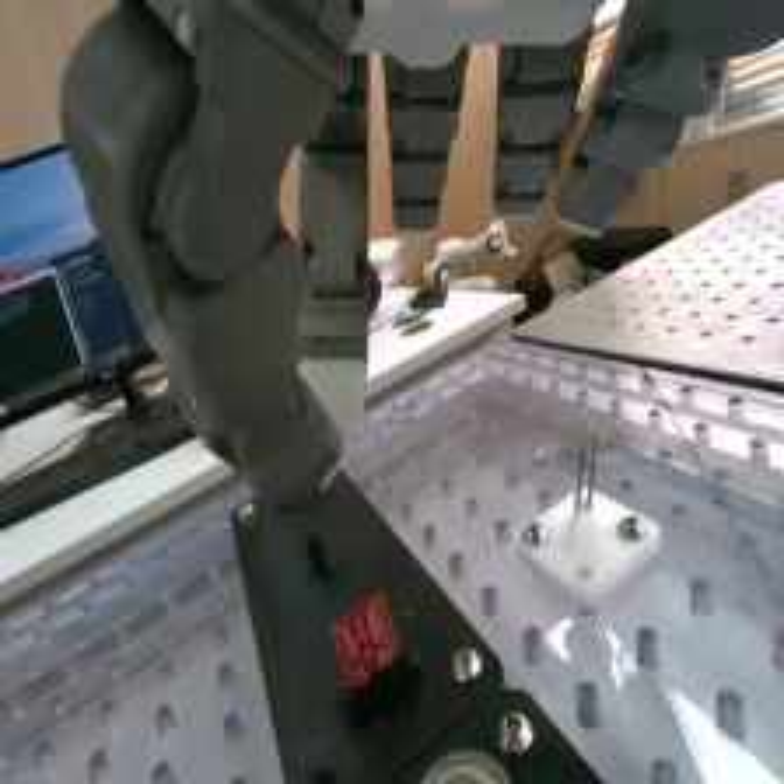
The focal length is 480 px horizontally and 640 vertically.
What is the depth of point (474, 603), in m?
0.185
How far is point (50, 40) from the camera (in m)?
2.214
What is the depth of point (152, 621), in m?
0.250
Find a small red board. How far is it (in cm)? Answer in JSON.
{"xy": [369, 642], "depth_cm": 15.6}
